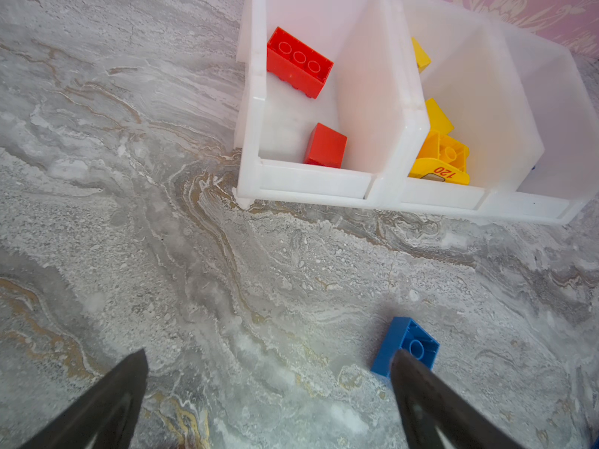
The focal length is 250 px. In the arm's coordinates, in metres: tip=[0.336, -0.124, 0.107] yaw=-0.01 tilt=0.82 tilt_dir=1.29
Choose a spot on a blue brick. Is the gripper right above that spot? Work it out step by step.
Blue brick: at (407, 337)
Going straight down, the gripper lands at: (229, 338)
Gap right in the image ≈ 0.142 m
Gap up in the image ≈ -0.003 m
Image right, in the arm's axes = (cos(yaw), sin(yaw)) = (cos(-0.01), sin(-0.01)) = (1.000, -0.010)
Image up, in the arm's axes = (-sin(yaw), cos(yaw)) = (0.010, 1.000)
Move = gap right × image right + gap up × image up = 0.142 × (1.000, -0.010) + (-0.003) × (0.010, 1.000) = (0.142, -0.004) m
New position = tip + move = (0.336, -0.124) + (0.142, -0.004) = (0.478, -0.128) m
Length of the move = √(0.142² + (-0.004)²) = 0.142 m
Lined up (within 0.02 m)? 0.142 ≥ 0.02, so no
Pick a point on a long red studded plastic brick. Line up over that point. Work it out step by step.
Long red studded plastic brick: at (295, 63)
Going straight down, the gripper lands at: (229, 338)
Gap right in the image ≈ 0.048 m
Gap up in the image ≈ 0.227 m
Image right, in the arm's axes = (cos(yaw), sin(yaw)) = (cos(-0.01), sin(-0.01)) = (1.000, -0.010)
Image up, in the arm's axes = (-sin(yaw), cos(yaw)) = (0.010, 1.000)
Move = gap right × image right + gap up × image up = 0.048 × (1.000, -0.010) + 0.227 × (0.010, 1.000) = (0.050, 0.227) m
New position = tip + move = (0.336, -0.124) + (0.050, 0.227) = (0.386, 0.103) m
Length of the move = √(0.050² + 0.227²) = 0.232 m
Lined up before moving (within 0.02 m)? 0.232 ≥ 0.02, so no
